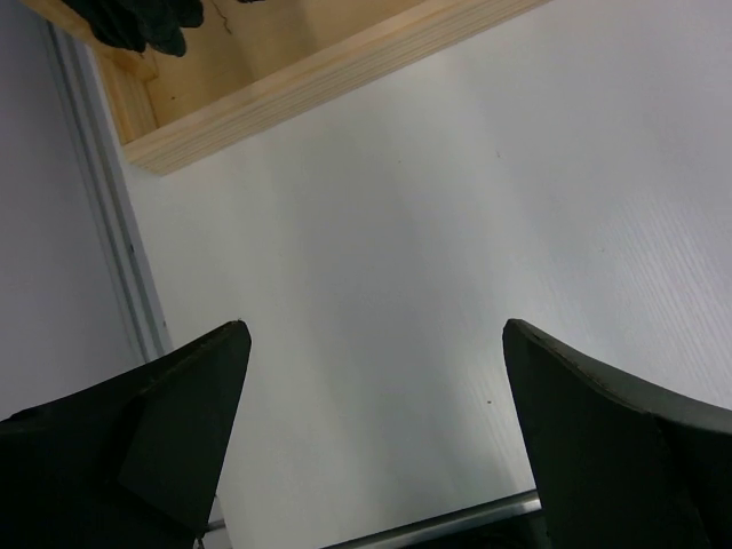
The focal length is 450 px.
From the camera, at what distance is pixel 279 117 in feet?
1.36

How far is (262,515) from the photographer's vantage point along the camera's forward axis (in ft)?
1.34

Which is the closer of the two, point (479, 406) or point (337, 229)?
point (479, 406)

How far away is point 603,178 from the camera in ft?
1.21

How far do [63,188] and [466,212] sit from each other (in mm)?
411

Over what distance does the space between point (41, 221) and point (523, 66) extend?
0.47 m

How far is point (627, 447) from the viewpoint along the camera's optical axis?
77mm

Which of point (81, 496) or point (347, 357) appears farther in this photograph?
point (347, 357)

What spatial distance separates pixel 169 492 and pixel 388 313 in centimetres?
30.7

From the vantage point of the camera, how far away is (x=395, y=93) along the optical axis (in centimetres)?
40.4

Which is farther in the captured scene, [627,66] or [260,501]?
[260,501]

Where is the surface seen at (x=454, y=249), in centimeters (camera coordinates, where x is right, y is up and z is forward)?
(7.2, 2.2, 38.8)

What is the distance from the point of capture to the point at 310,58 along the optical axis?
0.37 meters

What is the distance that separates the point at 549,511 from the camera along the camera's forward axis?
0.11 metres

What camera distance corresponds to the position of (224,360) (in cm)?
12.7

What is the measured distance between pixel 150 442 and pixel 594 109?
1.330ft

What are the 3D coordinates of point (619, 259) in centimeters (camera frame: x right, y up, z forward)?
(20.3, 1.3, 36.4)

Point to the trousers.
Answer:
(137, 24)
